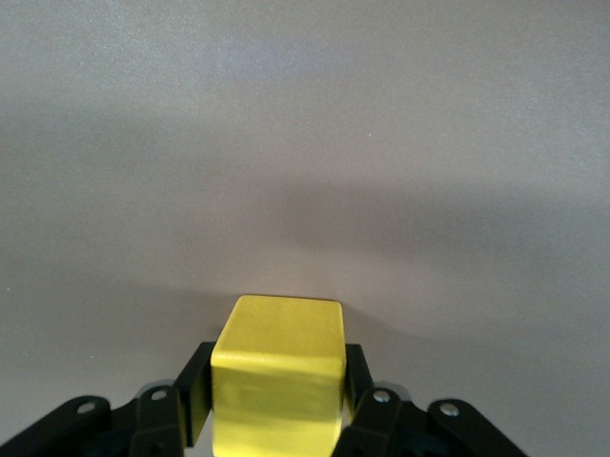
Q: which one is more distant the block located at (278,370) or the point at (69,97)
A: the point at (69,97)
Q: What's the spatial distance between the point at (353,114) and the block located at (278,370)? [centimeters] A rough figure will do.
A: 11 cm
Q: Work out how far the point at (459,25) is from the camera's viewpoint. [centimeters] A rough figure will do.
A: 15 cm
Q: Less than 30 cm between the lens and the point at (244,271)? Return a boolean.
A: true
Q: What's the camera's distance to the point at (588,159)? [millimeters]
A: 157 mm
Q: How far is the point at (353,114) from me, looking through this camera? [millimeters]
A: 156 mm
